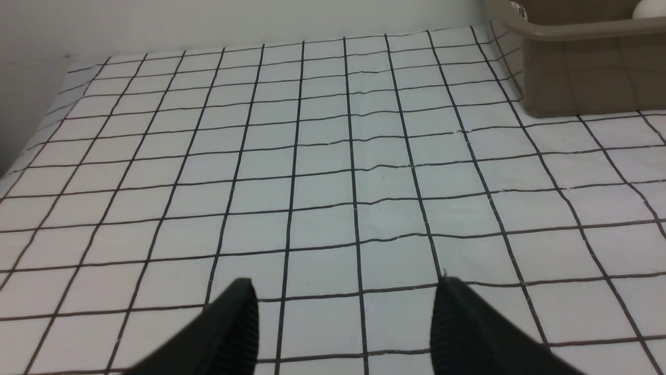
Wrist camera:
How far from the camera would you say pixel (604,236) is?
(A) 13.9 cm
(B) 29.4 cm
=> (B)
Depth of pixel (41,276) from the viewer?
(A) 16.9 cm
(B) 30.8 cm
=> (B)
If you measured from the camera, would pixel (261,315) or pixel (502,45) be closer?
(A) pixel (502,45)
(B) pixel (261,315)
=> (B)
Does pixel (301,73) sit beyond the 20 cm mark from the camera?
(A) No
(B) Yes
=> (B)
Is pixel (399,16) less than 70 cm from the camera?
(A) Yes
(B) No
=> (A)
